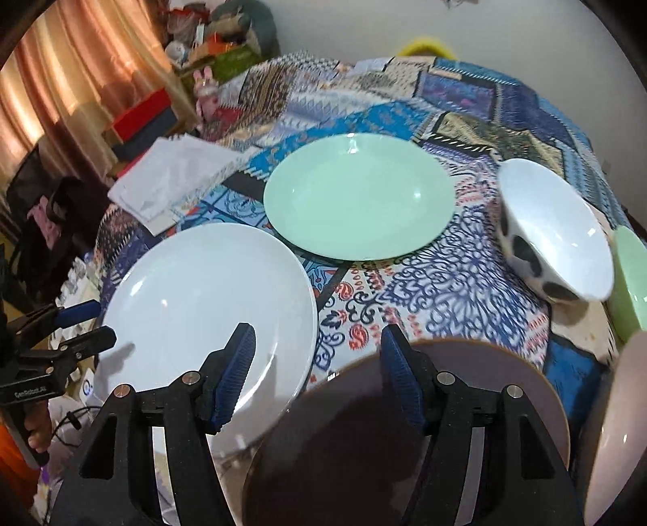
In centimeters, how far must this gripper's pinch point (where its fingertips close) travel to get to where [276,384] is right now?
3.9

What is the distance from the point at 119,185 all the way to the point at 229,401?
2.475 feet

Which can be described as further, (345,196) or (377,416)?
(345,196)

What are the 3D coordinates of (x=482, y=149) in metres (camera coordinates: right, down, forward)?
(0.198, -0.143, 0.225)

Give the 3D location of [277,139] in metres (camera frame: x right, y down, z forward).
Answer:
(-0.076, -0.248, 0.428)

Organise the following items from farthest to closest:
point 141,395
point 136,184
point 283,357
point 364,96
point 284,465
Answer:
1. point 136,184
2. point 364,96
3. point 283,357
4. point 284,465
5. point 141,395

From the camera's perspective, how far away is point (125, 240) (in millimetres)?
425

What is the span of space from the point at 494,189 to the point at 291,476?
0.274 metres

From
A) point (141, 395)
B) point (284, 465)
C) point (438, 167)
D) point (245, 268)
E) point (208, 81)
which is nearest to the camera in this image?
point (141, 395)

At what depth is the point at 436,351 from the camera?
0.114 metres

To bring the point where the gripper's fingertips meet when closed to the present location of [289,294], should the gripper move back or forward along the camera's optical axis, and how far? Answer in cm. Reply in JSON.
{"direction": "forward", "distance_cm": 3.7}

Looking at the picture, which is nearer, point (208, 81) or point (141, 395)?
point (141, 395)

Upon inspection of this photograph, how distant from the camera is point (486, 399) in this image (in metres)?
0.062

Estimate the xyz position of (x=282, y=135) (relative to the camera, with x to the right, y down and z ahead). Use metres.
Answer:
(-0.067, -0.260, 0.432)

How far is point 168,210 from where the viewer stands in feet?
0.965

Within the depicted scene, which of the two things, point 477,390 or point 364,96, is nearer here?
point 477,390

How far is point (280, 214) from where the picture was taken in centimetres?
21.2

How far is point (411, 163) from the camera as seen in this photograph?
22.9cm

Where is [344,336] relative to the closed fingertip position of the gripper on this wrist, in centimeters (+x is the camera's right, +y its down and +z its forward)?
(1.6, 0.5, 2.1)

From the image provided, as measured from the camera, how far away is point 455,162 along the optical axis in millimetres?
222

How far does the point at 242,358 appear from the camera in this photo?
0.095 meters

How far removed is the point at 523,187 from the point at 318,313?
0.693 feet

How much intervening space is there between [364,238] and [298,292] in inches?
2.67

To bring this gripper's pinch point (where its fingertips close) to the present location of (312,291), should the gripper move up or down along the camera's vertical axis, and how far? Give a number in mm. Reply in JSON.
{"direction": "up", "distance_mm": 22}

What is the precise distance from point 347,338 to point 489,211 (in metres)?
0.162

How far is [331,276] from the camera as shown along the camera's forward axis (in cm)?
18.1

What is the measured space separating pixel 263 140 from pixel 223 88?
0.478 meters
